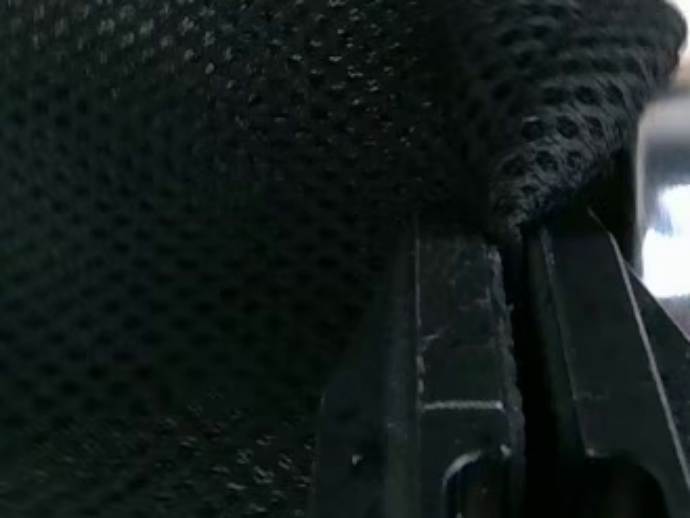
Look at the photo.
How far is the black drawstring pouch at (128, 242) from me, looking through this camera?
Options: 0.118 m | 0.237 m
0.118 m
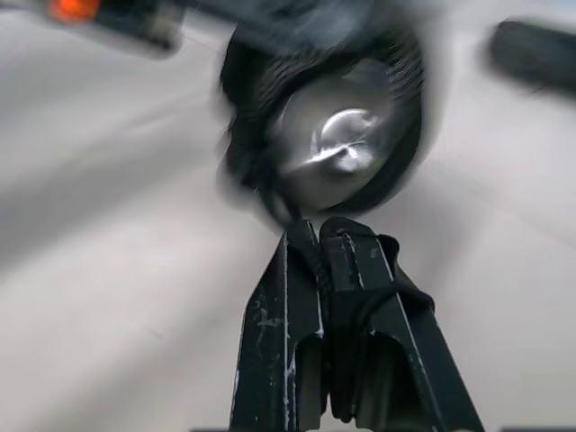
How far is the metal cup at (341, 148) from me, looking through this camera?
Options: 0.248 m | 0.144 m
0.144 m
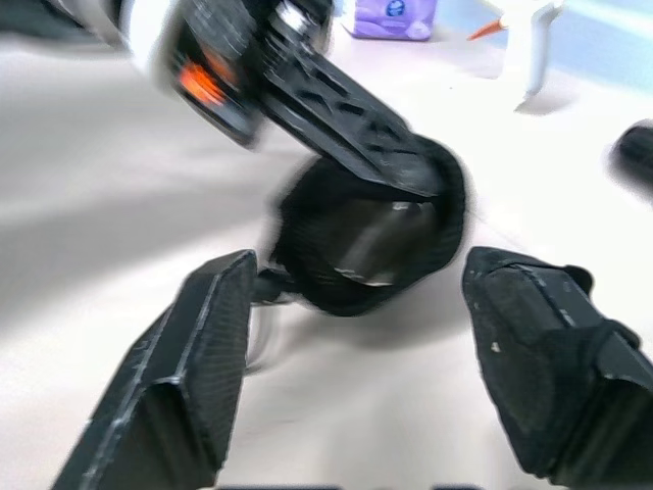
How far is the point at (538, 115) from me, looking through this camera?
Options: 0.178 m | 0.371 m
0.371 m
